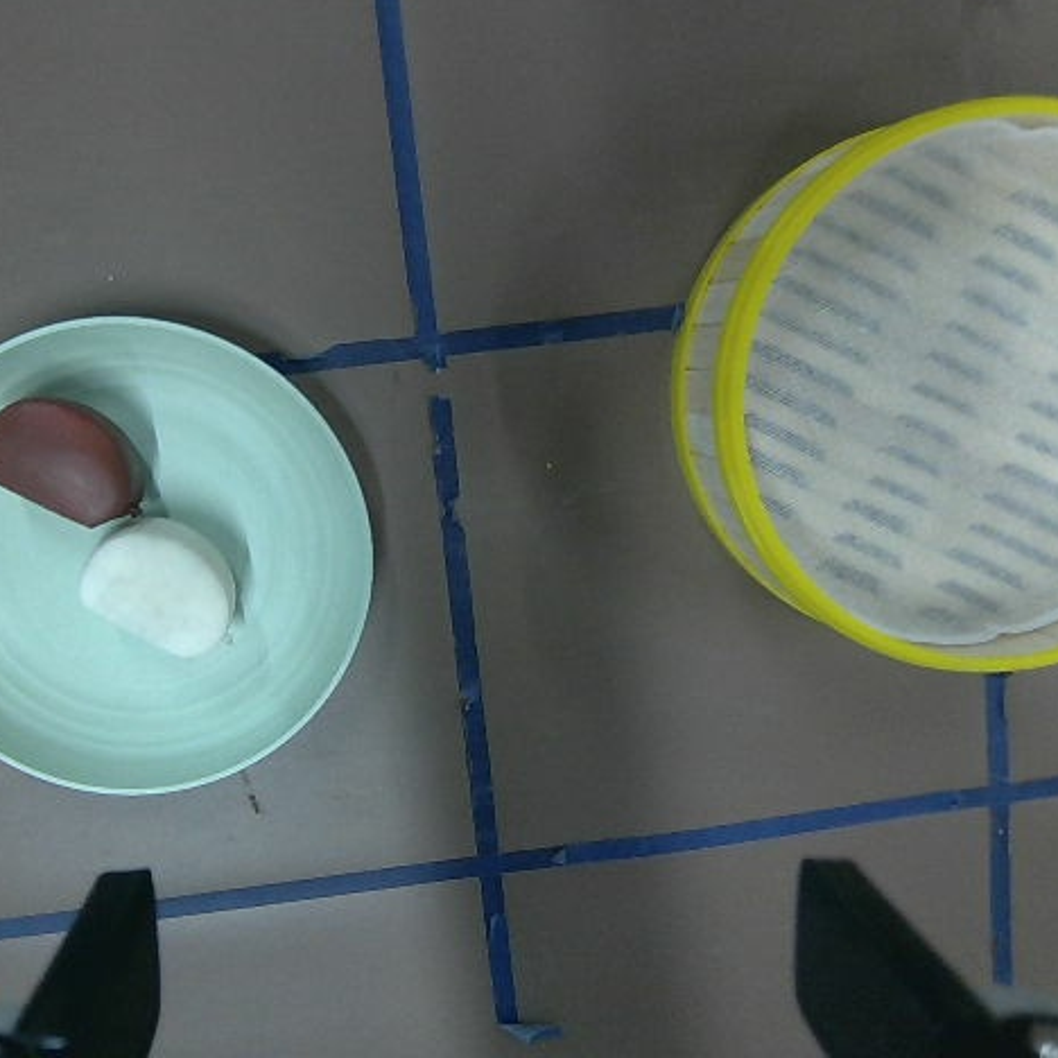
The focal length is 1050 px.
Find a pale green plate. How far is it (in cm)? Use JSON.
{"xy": [53, 690], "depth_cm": 45.7}
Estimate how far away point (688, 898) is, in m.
0.495
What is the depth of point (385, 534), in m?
0.462
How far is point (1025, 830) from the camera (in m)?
0.497
